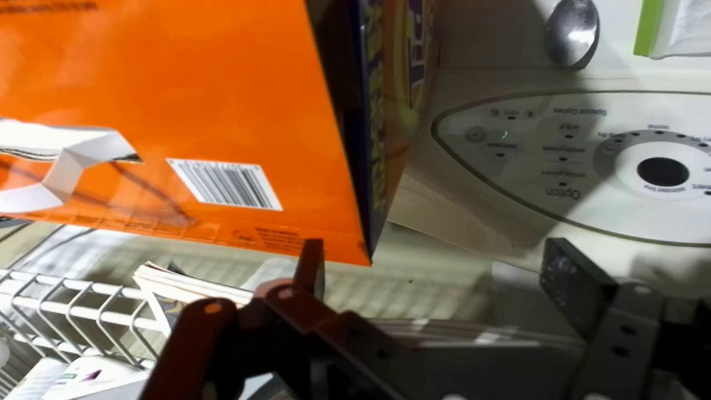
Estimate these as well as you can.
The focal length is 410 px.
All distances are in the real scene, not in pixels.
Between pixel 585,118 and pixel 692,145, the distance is eight centimetres.
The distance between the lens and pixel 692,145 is thirty-two centimetres.
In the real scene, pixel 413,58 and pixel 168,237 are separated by seventeen centimetres, point to point.
